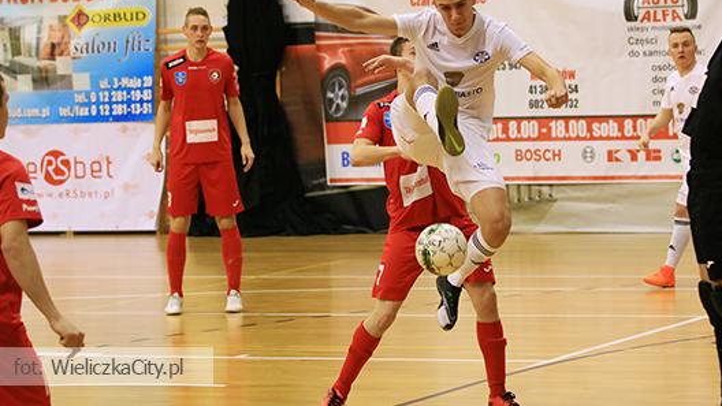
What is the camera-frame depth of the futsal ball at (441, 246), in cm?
1050.3
